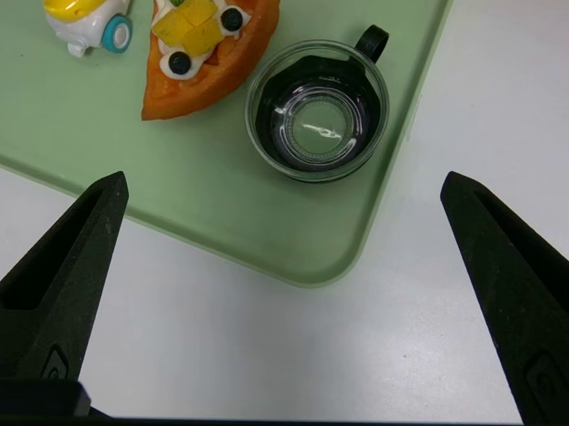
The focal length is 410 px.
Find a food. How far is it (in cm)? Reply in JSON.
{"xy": [215, 24], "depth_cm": 23.3}
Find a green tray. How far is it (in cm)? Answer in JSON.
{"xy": [35, 108], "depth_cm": 31.7}
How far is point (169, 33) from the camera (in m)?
0.23
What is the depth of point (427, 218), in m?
0.25
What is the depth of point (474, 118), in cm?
25.0
